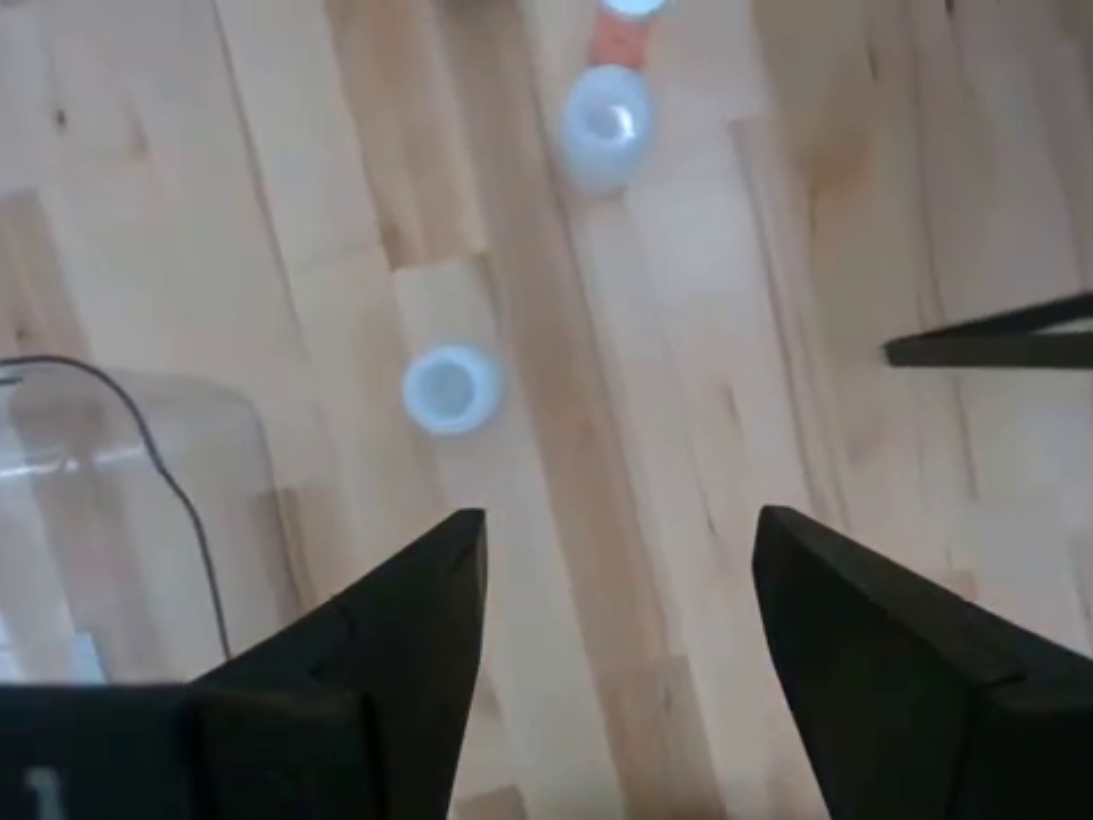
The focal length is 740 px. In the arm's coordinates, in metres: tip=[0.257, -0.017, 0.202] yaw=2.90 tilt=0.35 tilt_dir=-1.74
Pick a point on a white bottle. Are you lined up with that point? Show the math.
White bottle: pixel (606, 128)
Spot straight below the gripper: (588, 451)
Gap right in the image ≈ 0.004 m
Gap up in the image ≈ 0.116 m
Image right, in the arm's axes = (cos(yaw), sin(yaw)) = (cos(2.90), sin(2.90)) = (-0.971, 0.239)
Image up, in the arm's axes = (-sin(yaw), cos(yaw)) = (-0.239, -0.971)
Move = gap right × image right + gap up × image up = 0.004 × (-0.971, 0.239) + 0.116 × (-0.239, -0.971) = (-0.032, -0.112) m
Target = tip + move = (0.257, -0.017) + (-0.032, -0.112) = (0.225, -0.129) m
Length of the move = √((-0.032)² + (-0.112)²) = 0.116 m
Lined up (within 0.02 m)? 0.116 ≥ 0.02, so no
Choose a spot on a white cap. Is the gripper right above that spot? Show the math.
White cap: pixel (449, 383)
Spot straight below the gripper: (588, 451)
Gap right in the image ≈ -0.053 m
Gap up in the image ≈ 0.027 m
Image right, in the arm's axes = (cos(yaw), sin(yaw)) = (cos(2.90), sin(2.90)) = (-0.971, 0.239)
Image up, in the arm's axes = (-sin(yaw), cos(yaw)) = (-0.239, -0.971)
Move = gap right × image right + gap up × image up = -0.053 × (-0.971, 0.239) + 0.027 × (-0.239, -0.971) = (0.045, -0.039) m
Target = tip + move = (0.257, -0.017) + (0.045, -0.039) = (0.302, -0.056) m
Length of the move = √(0.045² + (-0.039)²) = 0.060 m
Lined up (within 0.02 m)? 0.060 ≥ 0.02, so no
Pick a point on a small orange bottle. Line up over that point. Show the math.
Small orange bottle: pixel (622, 37)
Spot straight below the gripper: (588, 451)
Gap right in the image ≈ 0.011 m
Gap up in the image ≈ 0.156 m
Image right, in the arm's axes = (cos(yaw), sin(yaw)) = (cos(2.90), sin(2.90)) = (-0.971, 0.239)
Image up, in the arm's axes = (-sin(yaw), cos(yaw)) = (-0.239, -0.971)
Move = gap right × image right + gap up × image up = 0.011 × (-0.971, 0.239) + 0.156 × (-0.239, -0.971) = (-0.048, -0.149) m
Target = tip + move = (0.257, -0.017) + (-0.048, -0.149) = (0.209, -0.166) m
Length of the move = √((-0.048)² + (-0.149)²) = 0.157 m
Already lined up (within 0.02 m)? 0.157 ≥ 0.02, so no
